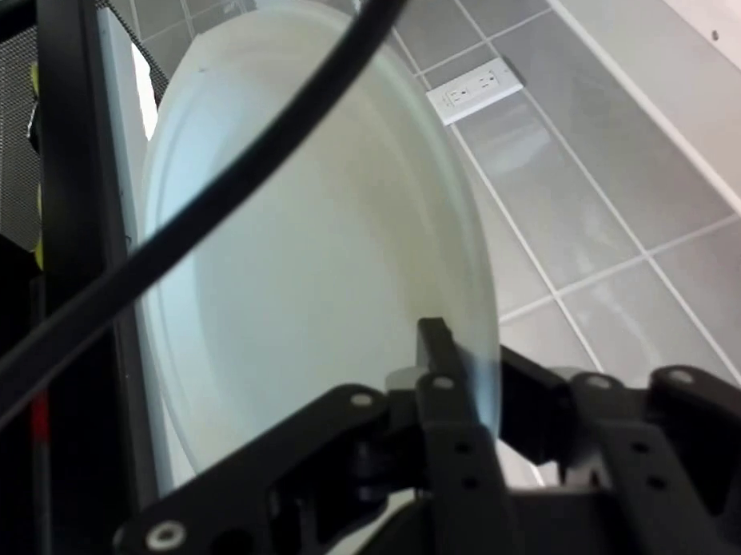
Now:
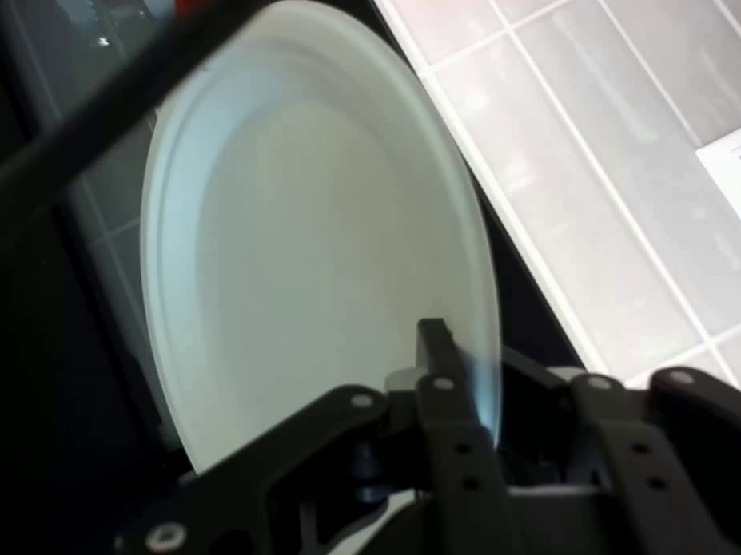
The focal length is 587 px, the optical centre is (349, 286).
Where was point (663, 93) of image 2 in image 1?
hidden
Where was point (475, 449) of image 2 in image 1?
on the gripper
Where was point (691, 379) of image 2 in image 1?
on the gripper
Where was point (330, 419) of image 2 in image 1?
on the gripper
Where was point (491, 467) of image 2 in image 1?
on the gripper
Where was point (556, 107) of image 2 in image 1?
hidden
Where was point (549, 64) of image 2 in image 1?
hidden
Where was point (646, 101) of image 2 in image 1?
hidden
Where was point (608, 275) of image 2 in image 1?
out of view
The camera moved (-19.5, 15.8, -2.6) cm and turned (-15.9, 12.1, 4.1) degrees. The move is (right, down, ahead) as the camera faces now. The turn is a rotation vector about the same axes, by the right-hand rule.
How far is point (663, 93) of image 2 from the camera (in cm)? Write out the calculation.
Match in image 1: hidden, so can't triangulate
Depth ≈ 63.8 cm
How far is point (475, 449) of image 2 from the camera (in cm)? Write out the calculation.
Match in image 1: it moves with the camera, so can't triangulate
Depth ≈ 9.6 cm
